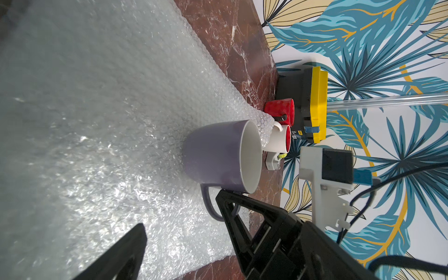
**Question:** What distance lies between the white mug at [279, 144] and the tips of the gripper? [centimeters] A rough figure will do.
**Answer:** The gap from the gripper tips to the white mug at [279, 144] is around 43 centimeters.

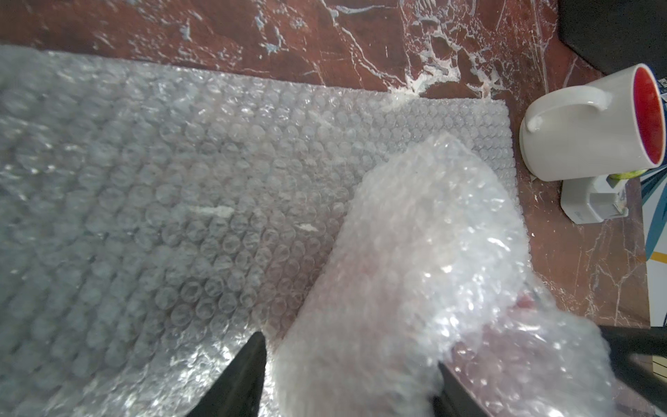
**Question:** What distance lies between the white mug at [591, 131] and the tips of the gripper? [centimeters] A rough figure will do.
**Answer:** The gap from the gripper tips to the white mug at [591, 131] is around 28 centimeters.

